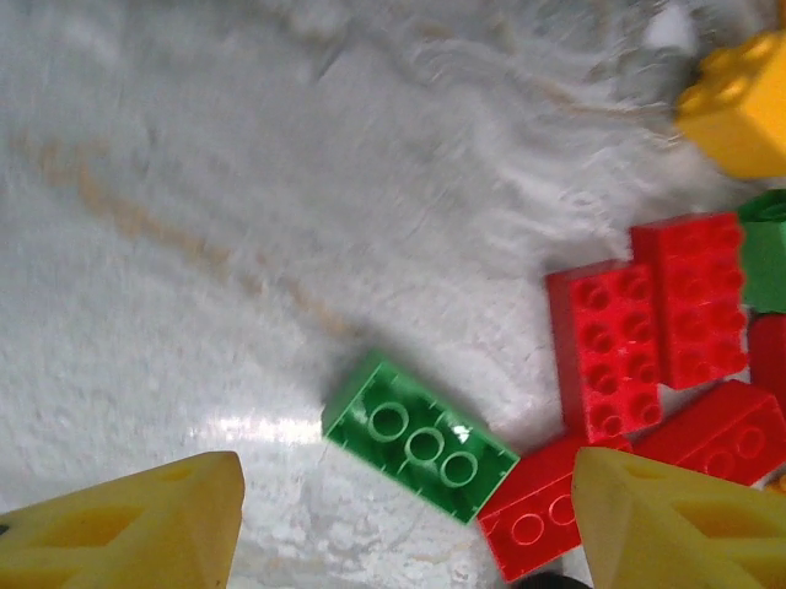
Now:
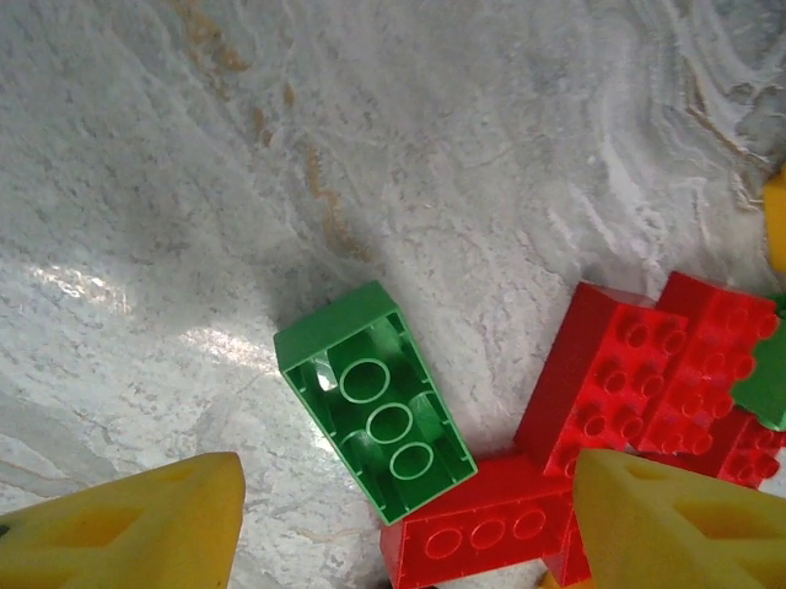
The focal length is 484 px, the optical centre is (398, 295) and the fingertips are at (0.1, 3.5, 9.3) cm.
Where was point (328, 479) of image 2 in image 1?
[419, 507]
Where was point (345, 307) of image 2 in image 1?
[357, 374]
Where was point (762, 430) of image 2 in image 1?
out of view
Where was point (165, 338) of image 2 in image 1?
[254, 443]
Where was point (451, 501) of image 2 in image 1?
[514, 491]
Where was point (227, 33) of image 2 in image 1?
[209, 240]
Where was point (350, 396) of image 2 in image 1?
[386, 436]
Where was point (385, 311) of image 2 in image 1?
[376, 366]
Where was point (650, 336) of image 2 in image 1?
[614, 294]
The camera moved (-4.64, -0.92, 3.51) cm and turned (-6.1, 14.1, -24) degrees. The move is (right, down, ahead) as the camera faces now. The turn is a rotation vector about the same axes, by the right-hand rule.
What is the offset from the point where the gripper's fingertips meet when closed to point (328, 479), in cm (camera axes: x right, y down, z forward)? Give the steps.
Same point in image 1: (419, 507)
Lens distortion: small
Without the rotation = (419, 507) rotated by (6.1, -14.1, 24) degrees = (225, 422)
Parallax in x = 225 - 328 = -103 px
Pixels from centre = 225 - 398 = -173 px
Depth = (focal length · move right - pixels from centre · move ahead) / parallax = (484 · (-4.64) - (-173) · 3.51) / (-103) = (-2245.76 - (-607.23)) / (-103) = -1638.53 / (-103) = 15.9 cm
Right of the camera = (x - centre x) · depth / focal length = (328 - 398) · 15.9 / 484 = -2.3 cm
Down from the camera = (y - centre y) · depth / focal length = (479 - 295) · 15.9 / 484 = 6.0 cm
From the fingertips = (right, down, depth) - fingertips = (-2.3, 6.0, 15.9) - (0.1, 3.5, 9.3) = (-2.4, 2.5, 6.6) cm
Between the fingers? no
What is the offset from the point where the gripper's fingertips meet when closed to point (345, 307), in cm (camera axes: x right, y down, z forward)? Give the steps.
Same point in image 1: (357, 374)
Lens distortion: small
Without the rotation = (357, 374) rotated by (6.1, -14.1, 24) degrees = (216, 276)
Parallax in x = 216 - 345 = -129 px
Pixels from centre = 216 - 398 = -182 px
Depth = (focal length · move right - pixels from centre · move ahead) / parallax = (484 · (-4.64) - (-182) · 3.51) / (-129) = (-2245.76 - (-638.82)) / (-129) = -1606.94 / (-129) = 12.5 cm
Right of the camera = (x - centre x) · depth / focal length = (345 - 398) · 12.5 / 484 = -1.4 cm
Down from the camera = (y - centre y) · depth / focal length = (307 - 295) · 12.5 / 484 = 0.3 cm
From the fingertips = (right, down, depth) - fingertips = (-1.4, 0.3, 12.5) - (0.1, 3.5, 9.3) = (-1.5, -3.2, 3.2) cm
Between the fingers? no
